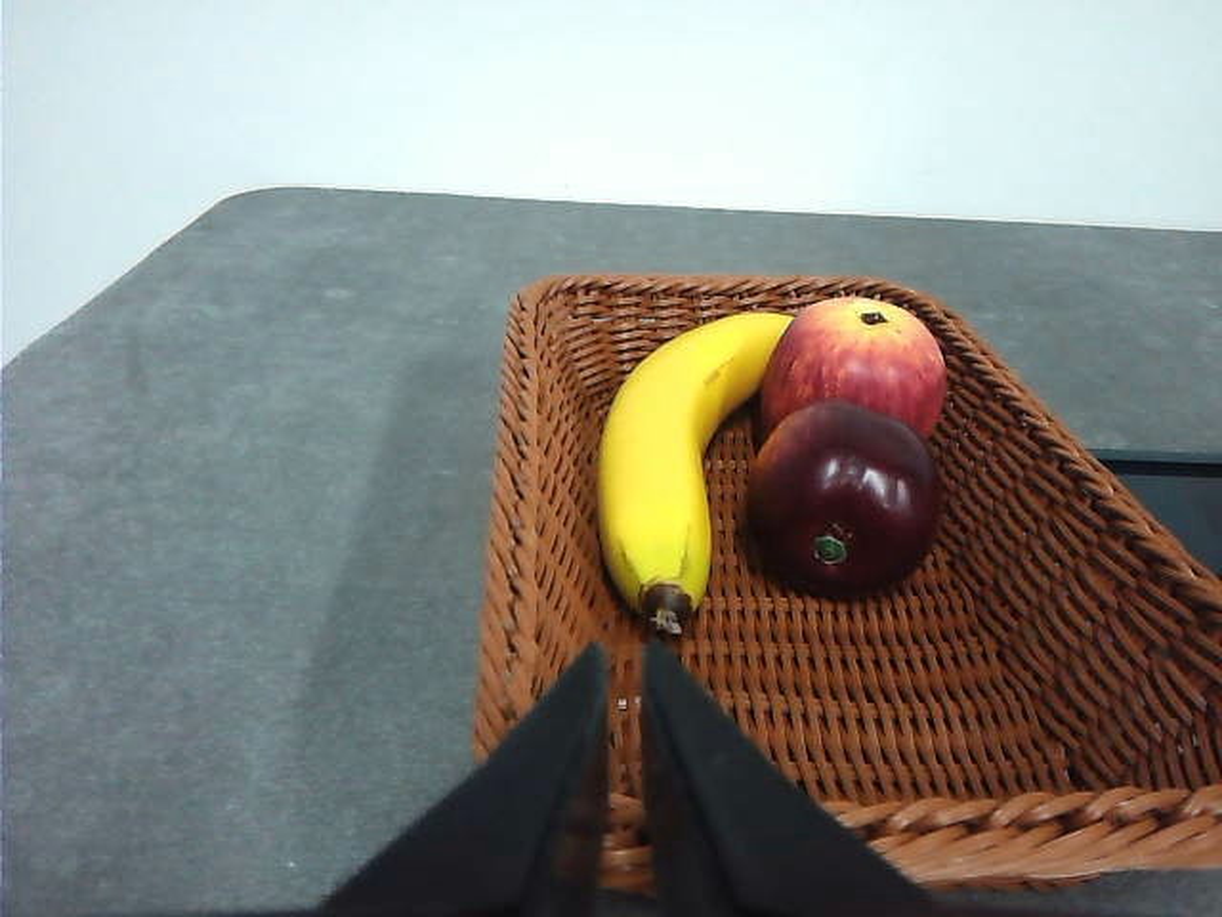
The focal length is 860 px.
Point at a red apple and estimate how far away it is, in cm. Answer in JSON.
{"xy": [858, 358], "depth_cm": 31.8}
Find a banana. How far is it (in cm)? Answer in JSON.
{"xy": [659, 469], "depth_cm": 28.9}
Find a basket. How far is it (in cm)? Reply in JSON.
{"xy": [554, 574], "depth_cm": 24.3}
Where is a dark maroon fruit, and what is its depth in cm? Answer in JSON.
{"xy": [842, 497], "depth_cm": 27.2}
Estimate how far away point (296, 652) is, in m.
0.28
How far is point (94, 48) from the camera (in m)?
0.63
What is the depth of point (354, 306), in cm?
51.0
